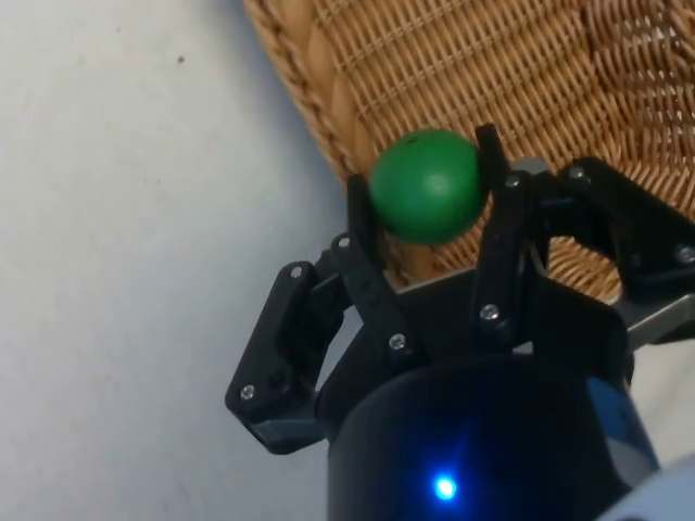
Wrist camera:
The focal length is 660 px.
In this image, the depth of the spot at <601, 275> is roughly 35.8 cm.
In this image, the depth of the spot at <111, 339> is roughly 37.5 cm.
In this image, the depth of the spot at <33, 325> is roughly 36.4 cm.
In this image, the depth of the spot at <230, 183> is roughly 35.9 cm.
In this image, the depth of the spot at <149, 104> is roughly 33.9 cm.
